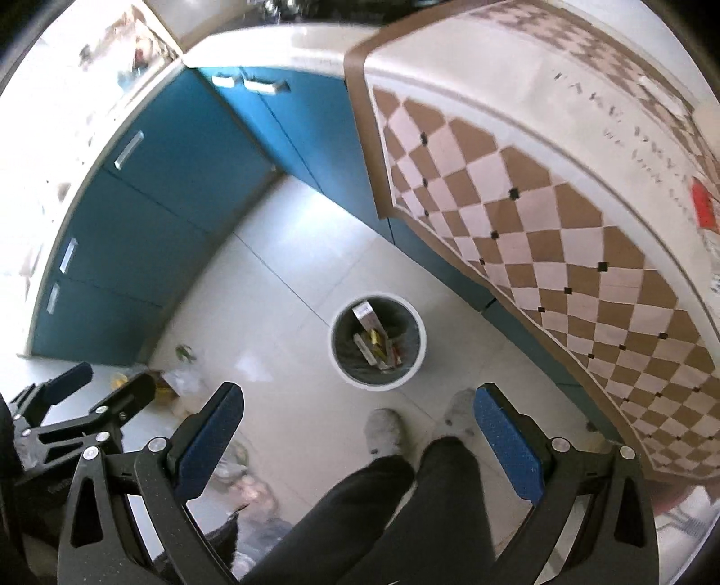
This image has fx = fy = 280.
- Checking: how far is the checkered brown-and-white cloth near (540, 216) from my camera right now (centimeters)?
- Estimated at 22 centimeters.
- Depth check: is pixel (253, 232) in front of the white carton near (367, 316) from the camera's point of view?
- no
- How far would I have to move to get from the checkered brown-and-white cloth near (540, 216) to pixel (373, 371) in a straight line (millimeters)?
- It's about 641 millimeters.
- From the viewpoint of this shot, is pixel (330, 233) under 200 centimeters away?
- yes
